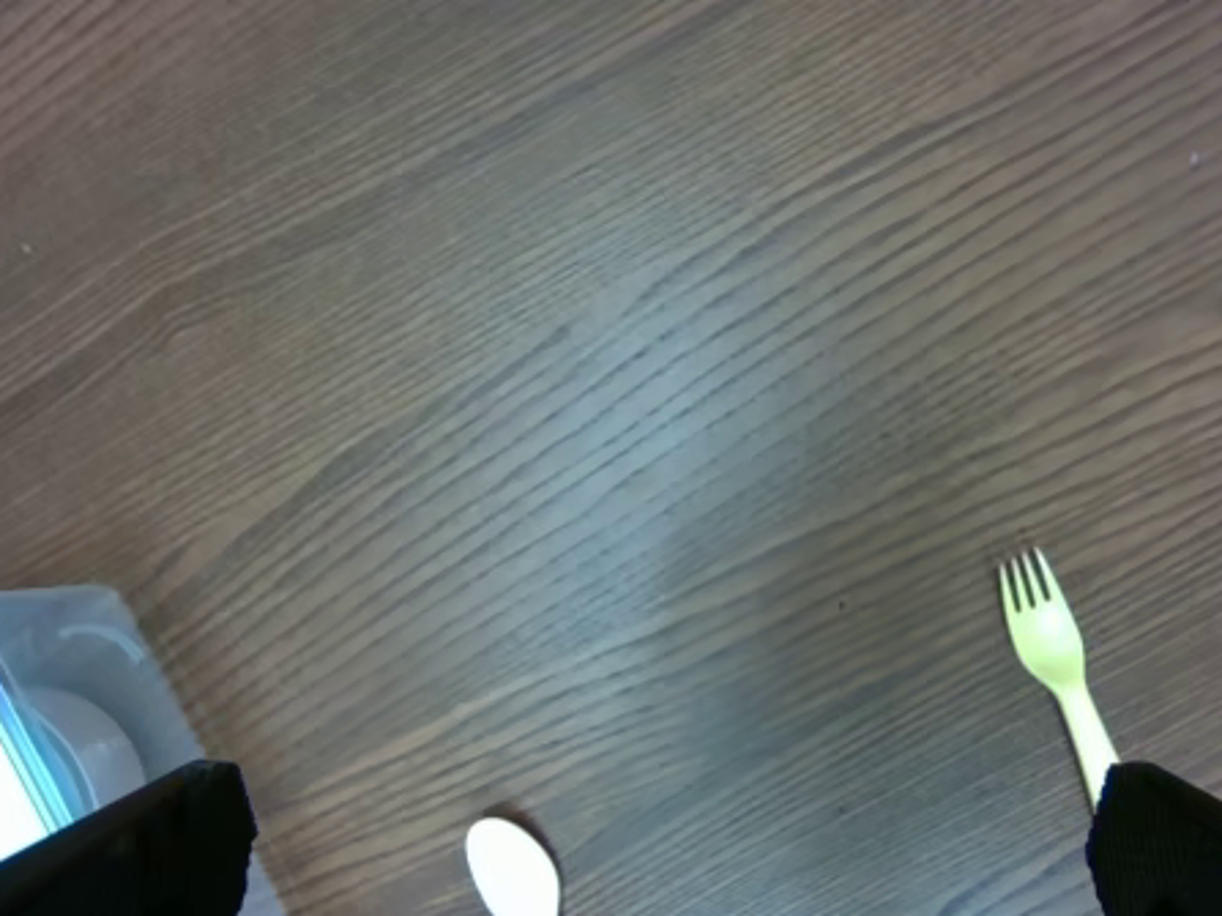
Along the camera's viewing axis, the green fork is 14 inches out.
